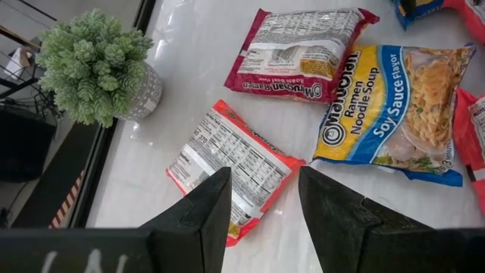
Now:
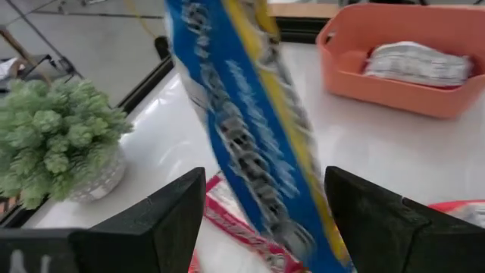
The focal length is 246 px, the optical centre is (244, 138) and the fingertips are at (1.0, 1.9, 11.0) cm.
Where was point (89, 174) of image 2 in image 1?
[137, 86]
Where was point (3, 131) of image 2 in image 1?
[59, 71]
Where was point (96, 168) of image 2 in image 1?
[140, 81]
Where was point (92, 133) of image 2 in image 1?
[123, 49]
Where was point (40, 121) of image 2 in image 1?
[80, 50]
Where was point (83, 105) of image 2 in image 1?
[104, 30]
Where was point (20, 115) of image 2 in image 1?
[63, 53]
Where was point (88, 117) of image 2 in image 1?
[112, 39]
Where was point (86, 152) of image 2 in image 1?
[125, 69]
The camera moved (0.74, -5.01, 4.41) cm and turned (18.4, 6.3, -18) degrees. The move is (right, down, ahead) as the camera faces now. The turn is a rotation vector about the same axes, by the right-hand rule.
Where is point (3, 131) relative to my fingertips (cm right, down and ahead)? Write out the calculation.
In image 1: (59, 71)
Lens distortion: small
With the camera's turn undone = (59, 71) rotated by (-18.4, -6.3, 18) degrees = (48, 90)
Shift in x = 48 - 3 = 45 px
Pixels from centre = 48 - 244 = -196 px
Depth = (focal length * move right - pixels from centre * move ahead) / shift = (246 * 0.74 - (-196) * 4.41) / 45 = (182.04 - (-864.36)) / 45 = 1046.4 / 45 = 23.3 cm
Right of the camera ≈ -23.1 cm
Down from the camera ≈ -0.7 cm
From the fingertips = (right, down, depth) - fingertips = (-23.1, -0.7, 23.3) - (1.0, 1.9, 11.0) = (-24.1, -2.6, 12.3) cm
Would the fingertips close on that exact spot? no
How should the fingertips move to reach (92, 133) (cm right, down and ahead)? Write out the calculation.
In image 1: (123, 49)
Lens distortion: small
With the camera's turn undone = (123, 49) rotated by (-18.4, -6.3, 18) degrees = (121, 93)
Shift in y = 93 - 133 = -40 px
Pixels from centre = 93 - 138 = -45 px
Depth = (focal length * move down - pixels from centre * move ahead) / shift = (246 * (-5.01) - (-45) * 4.41) / (-40) = (-1232.46 - (-198.45)) / (-40) = -1034.01 / (-40) = 25.9 cm
Right of the camera ≈ -16.2 cm
Down from the camera ≈ -0.6 cm
From the fingertips = (right, down, depth) - fingertips = (-16.2, -0.6, 25.9) - (1.0, 1.9, 11.0) = (-17.2, -2.5, 14.9) cm
Would the fingertips close on that exact spot? no
